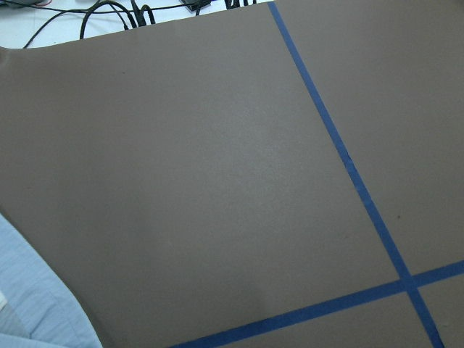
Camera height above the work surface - 302mm.
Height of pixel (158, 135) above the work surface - 0mm.
